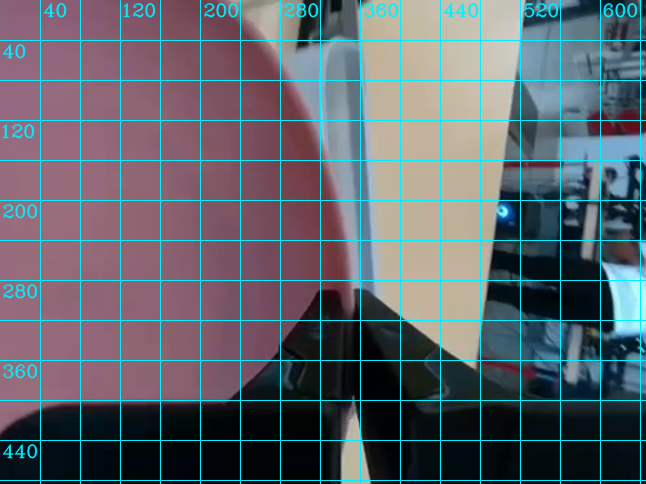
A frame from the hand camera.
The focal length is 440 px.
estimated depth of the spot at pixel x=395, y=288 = 2.2 ft
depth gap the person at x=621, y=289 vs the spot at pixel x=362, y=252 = 6.0 ft
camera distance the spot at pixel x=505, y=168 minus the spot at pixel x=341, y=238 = 9.4 ft
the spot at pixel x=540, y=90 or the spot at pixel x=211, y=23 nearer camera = The spot at pixel x=211, y=23
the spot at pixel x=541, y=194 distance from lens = 9.4 ft
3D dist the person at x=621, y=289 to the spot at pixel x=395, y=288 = 6.5 ft
